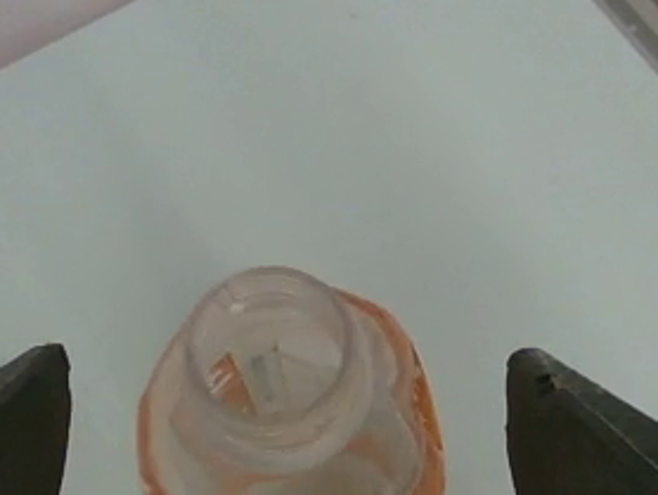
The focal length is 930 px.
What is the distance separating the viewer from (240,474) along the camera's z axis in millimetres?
162

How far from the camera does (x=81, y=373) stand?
0.359 m

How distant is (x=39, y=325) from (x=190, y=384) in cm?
22.3

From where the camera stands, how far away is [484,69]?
0.407 m

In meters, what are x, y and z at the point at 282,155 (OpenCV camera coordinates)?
(-0.020, -0.039, 0.394)

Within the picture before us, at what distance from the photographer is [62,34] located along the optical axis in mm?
435

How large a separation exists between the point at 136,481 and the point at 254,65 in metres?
0.187

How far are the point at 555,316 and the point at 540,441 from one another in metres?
0.239

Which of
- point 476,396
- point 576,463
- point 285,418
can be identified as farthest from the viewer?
point 476,396

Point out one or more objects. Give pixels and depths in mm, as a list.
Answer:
- tall orange bottle [287, 484]: 162 mm

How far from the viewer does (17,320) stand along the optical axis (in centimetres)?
36.9

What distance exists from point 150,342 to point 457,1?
20.5 cm

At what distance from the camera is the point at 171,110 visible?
0.406 metres

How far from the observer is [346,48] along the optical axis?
415 millimetres

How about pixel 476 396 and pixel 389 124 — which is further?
pixel 389 124

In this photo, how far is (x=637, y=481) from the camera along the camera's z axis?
9.3cm

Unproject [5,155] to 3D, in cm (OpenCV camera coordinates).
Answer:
(-14.1, -4.0, 40.0)

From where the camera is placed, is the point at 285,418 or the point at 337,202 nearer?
the point at 285,418
